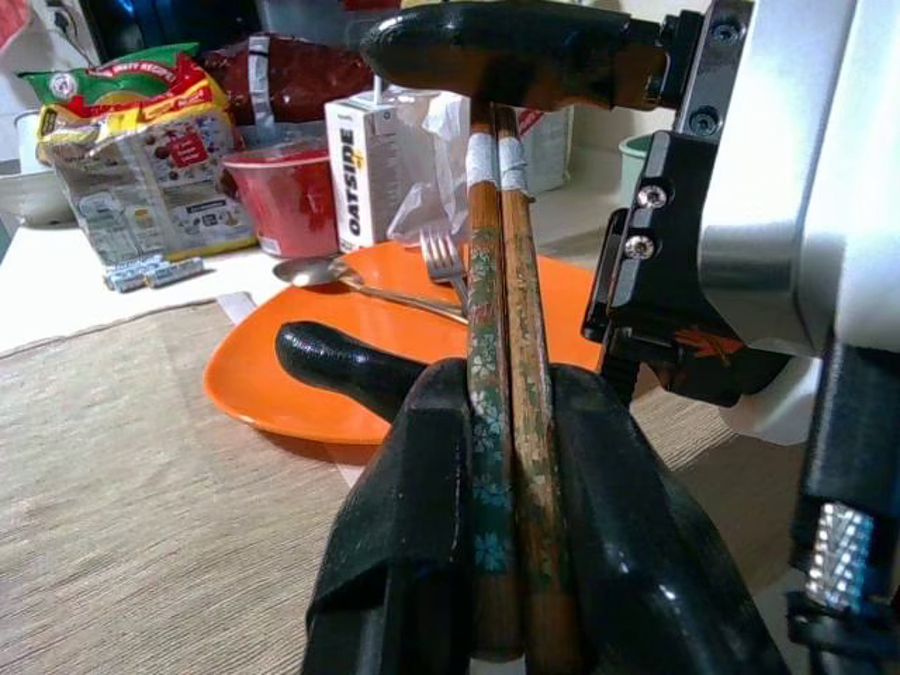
Which is at a greater distance from the camera, the chopsticks located at 499,366 or the red cup located at 283,194?
Options: the red cup | the chopsticks
the red cup
Which is at a greater distance from the camera, the spoon located at 353,281 or the beige cloth located at 128,466?
Options: the spoon | the beige cloth
the spoon
i need the depth for the fork located at 446,259
Options: 29.1 centimeters | 84.8 centimeters | 59.4 centimeters | 41.6 centimeters
41.6 centimeters
